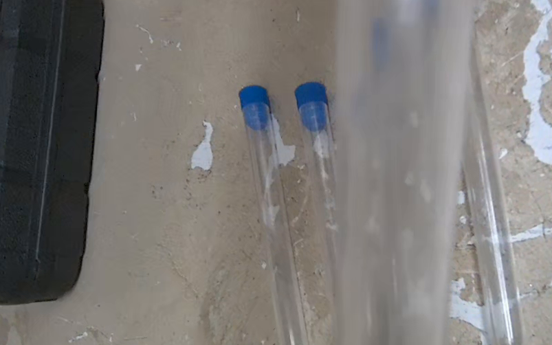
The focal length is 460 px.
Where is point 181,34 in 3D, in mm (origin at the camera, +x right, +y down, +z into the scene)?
(-61, -90, 360)

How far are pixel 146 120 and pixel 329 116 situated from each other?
0.556 feet

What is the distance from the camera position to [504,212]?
17.5 cm

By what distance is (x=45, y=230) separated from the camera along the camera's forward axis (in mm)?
369

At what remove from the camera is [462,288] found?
0.181 meters

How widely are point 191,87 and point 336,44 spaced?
0.396 ft

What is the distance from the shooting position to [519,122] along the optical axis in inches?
7.02

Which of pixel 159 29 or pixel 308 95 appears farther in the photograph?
pixel 159 29

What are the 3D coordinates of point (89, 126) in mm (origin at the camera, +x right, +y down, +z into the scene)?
(-140, -32, 412)

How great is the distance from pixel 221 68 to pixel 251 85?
0.050 m

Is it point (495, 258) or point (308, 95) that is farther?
point (308, 95)

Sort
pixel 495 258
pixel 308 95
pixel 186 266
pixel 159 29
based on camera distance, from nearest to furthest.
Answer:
pixel 495 258 < pixel 308 95 < pixel 186 266 < pixel 159 29

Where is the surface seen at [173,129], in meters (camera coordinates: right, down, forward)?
(-0.065, -0.026, 0.345)

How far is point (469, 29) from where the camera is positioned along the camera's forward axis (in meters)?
0.198

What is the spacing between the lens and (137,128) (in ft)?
1.232

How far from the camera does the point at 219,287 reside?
28.5 centimetres

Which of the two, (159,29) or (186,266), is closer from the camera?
(186,266)

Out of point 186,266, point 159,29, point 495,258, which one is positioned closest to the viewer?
point 495,258

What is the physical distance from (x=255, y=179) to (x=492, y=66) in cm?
14.6

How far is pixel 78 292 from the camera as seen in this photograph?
0.391 metres

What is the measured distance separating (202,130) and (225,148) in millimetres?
27

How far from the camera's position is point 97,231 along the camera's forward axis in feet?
1.277
